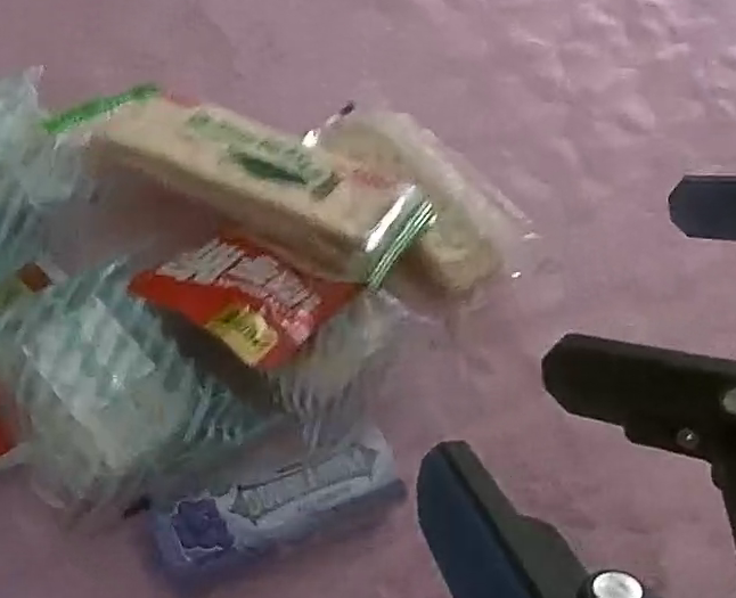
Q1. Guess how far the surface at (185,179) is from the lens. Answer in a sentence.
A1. It's about 22.4 cm away.

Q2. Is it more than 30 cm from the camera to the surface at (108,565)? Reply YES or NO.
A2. NO

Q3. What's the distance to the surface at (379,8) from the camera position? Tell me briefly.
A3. Estimated at 34.3 cm.

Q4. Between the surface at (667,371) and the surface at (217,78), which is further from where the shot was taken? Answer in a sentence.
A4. That would be the surface at (217,78).

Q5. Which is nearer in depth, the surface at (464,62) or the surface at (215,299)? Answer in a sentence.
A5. The nearer one is the surface at (215,299).

